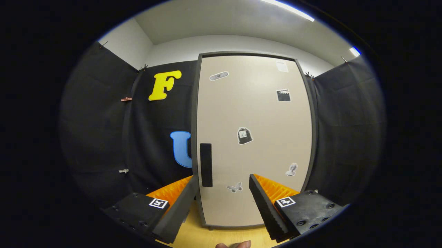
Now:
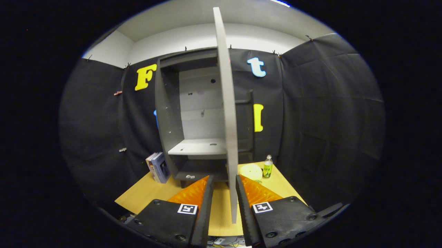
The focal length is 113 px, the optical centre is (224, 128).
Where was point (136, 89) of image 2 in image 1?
[150, 98]
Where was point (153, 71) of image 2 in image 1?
[176, 78]
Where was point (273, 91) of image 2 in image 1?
hidden
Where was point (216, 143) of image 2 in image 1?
hidden
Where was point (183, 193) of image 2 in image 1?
on the gripper
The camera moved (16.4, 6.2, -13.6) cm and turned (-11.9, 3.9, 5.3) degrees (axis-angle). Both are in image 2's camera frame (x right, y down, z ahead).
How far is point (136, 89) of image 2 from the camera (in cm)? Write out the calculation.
Same point in image 1: (150, 98)
Lens distortion: too large to triangulate
Depth ≈ 76.1 cm
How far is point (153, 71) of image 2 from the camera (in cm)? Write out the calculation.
Same point in image 1: (176, 78)
Lens distortion: too large to triangulate
Depth ≈ 75.3 cm
